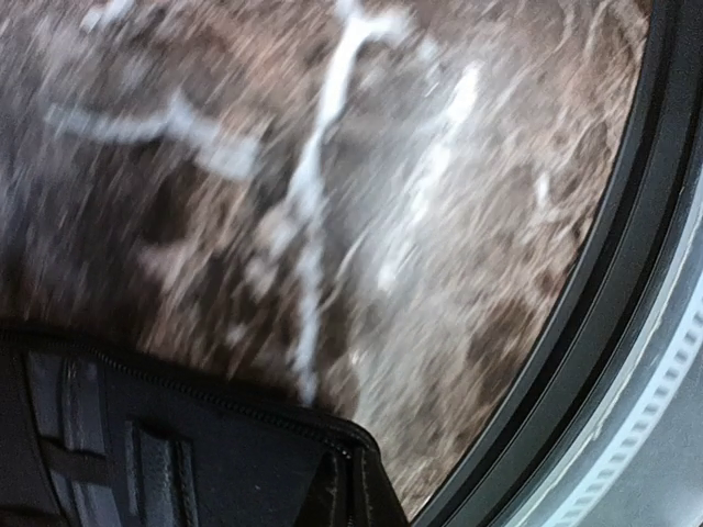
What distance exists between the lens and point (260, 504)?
110mm

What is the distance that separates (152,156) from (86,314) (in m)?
0.054

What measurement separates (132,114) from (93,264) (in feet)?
0.148

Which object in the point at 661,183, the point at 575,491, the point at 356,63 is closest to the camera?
the point at 356,63

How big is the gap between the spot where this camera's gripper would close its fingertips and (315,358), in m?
0.034

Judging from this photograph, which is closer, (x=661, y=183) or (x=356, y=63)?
(x=356, y=63)

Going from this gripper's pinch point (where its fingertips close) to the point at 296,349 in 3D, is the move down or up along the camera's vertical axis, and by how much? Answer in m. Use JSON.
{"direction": "up", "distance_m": 0.029}

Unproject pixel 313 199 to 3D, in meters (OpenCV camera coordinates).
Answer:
(-0.008, -0.018, 0.099)

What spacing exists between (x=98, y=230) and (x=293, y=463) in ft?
0.301

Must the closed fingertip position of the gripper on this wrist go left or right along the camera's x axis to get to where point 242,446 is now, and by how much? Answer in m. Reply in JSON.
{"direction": "left", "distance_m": 0.033}

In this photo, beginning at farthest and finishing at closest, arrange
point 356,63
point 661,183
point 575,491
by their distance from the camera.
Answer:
point 575,491, point 661,183, point 356,63

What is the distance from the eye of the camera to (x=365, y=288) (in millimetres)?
108

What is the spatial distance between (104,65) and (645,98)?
0.185 m

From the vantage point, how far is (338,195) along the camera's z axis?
100mm

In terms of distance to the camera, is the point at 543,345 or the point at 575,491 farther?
the point at 575,491

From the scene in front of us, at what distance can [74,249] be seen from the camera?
0.308 ft

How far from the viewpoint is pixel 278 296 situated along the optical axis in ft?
0.346

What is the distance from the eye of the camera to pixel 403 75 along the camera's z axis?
93 mm

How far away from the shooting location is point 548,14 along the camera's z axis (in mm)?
91

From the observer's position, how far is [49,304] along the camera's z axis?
9.7 cm

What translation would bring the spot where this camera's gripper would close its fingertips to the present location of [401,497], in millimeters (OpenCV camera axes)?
(22, 43, 43)

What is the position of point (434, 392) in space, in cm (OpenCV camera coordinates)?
(3.1, 4.3, 12.1)

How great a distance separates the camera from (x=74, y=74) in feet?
0.264

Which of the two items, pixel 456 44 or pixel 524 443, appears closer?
pixel 456 44

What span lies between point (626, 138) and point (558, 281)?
0.199 feet

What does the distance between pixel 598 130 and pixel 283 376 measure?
134 millimetres

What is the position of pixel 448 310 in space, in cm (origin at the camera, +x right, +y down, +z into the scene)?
(3.3, 1.4, 11.3)
